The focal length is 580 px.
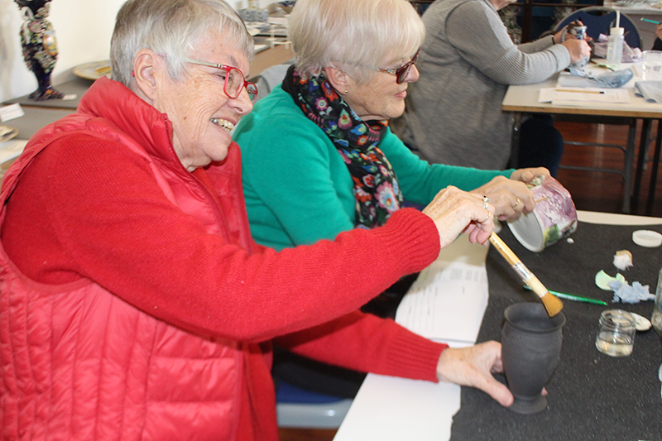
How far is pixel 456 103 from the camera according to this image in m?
2.68

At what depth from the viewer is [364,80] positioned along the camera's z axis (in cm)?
147

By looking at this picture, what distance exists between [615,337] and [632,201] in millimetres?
2886

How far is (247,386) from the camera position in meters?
1.07

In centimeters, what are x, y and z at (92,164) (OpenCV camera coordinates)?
(-32, -8, 78)

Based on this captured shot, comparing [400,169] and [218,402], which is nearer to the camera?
[218,402]

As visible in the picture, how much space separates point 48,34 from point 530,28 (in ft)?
15.6

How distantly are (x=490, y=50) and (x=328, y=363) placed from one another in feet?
6.13

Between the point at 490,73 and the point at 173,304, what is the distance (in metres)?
2.25

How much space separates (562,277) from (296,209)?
584mm

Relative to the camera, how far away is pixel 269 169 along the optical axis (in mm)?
1330

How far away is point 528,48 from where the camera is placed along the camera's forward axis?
317cm

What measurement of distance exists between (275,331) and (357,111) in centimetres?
92

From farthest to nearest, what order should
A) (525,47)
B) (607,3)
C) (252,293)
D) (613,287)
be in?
(607,3), (525,47), (613,287), (252,293)

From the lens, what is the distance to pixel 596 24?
11.7ft

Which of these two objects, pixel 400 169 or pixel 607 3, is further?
pixel 607 3

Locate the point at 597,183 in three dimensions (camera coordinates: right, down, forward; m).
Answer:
(1.75, -0.24, 3.80)

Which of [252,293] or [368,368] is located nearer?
[252,293]

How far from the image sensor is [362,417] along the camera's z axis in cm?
86

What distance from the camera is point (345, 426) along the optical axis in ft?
2.77

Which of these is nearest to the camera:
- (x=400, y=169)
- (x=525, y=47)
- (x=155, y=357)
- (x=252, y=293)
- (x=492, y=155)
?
(x=252, y=293)

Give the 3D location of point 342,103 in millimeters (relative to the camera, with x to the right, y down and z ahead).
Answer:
(28, -292, 1451)

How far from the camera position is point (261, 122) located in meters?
1.39
